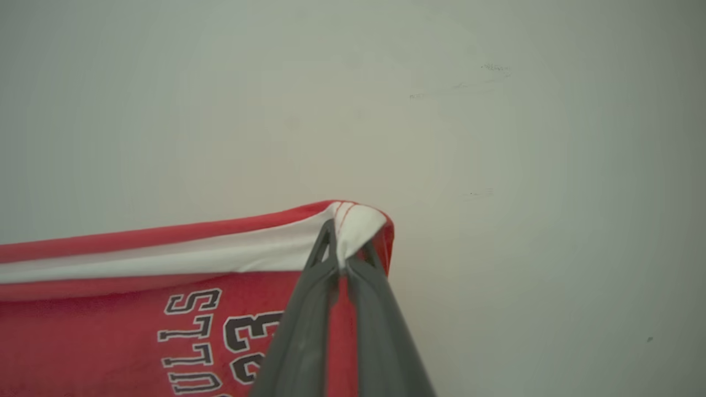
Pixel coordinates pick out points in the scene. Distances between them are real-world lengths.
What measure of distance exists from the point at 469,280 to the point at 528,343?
9.4cm

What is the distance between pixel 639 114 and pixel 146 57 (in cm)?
52.4

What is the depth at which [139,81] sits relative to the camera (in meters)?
0.303

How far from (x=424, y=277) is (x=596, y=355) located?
0.202 metres

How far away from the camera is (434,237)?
284mm

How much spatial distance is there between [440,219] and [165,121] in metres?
0.323

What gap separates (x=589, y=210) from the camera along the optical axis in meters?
0.265

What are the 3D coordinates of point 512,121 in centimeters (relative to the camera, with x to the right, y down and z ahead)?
(16.0, -7.5, 26.8)

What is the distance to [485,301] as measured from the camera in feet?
0.930

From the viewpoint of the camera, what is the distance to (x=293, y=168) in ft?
0.963

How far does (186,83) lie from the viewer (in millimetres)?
299

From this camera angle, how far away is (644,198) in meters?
0.258

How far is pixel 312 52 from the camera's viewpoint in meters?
0.287

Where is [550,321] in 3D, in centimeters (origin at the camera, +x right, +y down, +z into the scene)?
(20.9, 13.2, 27.9)

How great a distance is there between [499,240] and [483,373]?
0.483ft

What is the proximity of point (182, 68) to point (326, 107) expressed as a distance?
0.170 metres

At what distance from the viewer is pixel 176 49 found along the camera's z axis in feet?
0.974

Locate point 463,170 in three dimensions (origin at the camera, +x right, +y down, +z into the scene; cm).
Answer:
(11.3, -2.7, 27.5)
